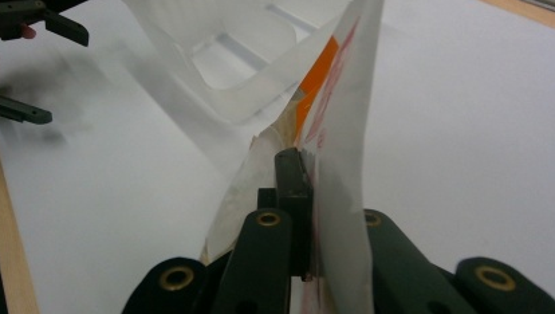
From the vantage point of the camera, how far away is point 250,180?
23.6 cm

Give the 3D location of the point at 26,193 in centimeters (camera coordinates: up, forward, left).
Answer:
(-3.3, 25.5, 22.4)

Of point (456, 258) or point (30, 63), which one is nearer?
point (456, 258)

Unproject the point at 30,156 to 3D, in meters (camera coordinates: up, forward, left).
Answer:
(0.001, 0.277, 0.240)

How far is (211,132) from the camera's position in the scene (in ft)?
0.88

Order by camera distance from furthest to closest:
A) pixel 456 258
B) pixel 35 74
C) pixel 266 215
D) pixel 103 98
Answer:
pixel 35 74 > pixel 103 98 > pixel 456 258 > pixel 266 215

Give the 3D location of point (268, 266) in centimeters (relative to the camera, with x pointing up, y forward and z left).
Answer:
(-2.1, 5.7, 0.2)

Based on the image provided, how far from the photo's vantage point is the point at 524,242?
7.58 inches

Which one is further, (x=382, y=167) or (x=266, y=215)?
(x=382, y=167)

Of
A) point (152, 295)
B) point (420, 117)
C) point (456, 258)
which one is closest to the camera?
point (152, 295)

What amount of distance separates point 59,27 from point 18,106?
0.319ft

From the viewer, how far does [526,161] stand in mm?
222

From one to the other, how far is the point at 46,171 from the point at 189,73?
16.6 centimetres

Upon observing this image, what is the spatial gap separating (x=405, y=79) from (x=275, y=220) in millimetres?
255

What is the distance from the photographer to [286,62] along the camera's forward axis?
0.794 ft

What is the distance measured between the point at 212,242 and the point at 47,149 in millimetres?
201

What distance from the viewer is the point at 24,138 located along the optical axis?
0.29 meters

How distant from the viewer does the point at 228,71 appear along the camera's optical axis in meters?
0.31

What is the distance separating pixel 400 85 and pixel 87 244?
30.1cm

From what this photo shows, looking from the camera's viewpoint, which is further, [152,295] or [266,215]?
[266,215]

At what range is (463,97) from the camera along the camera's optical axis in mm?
260

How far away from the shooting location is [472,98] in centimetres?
25.8

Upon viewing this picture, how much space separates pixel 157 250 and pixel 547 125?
1.061 ft
